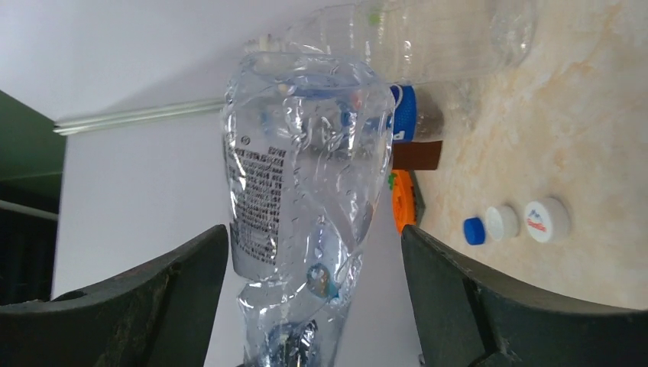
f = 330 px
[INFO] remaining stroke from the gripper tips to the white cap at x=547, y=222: 4.5 centimetres
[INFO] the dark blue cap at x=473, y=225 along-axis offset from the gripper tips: 11.5 centimetres
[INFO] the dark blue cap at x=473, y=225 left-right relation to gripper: right
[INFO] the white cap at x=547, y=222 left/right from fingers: right: 15.7 centimetres
